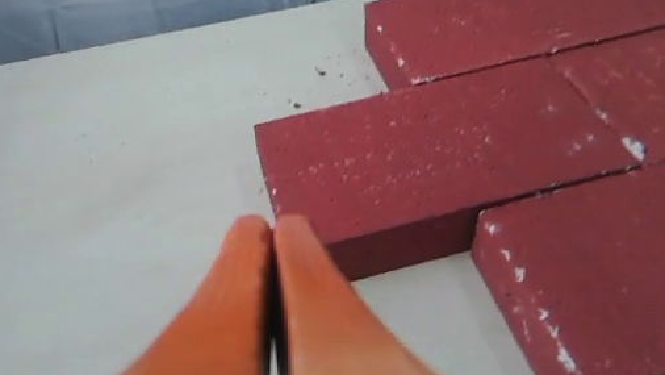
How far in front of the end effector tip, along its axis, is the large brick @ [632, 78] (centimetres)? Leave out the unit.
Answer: 35.1
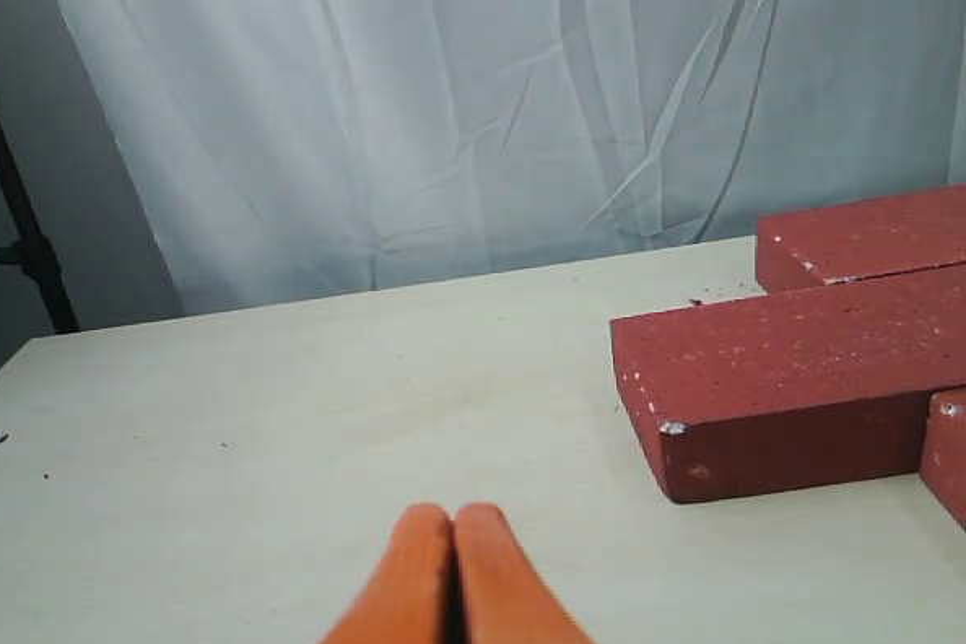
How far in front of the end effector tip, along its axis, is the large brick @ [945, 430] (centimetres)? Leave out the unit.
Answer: 22.2
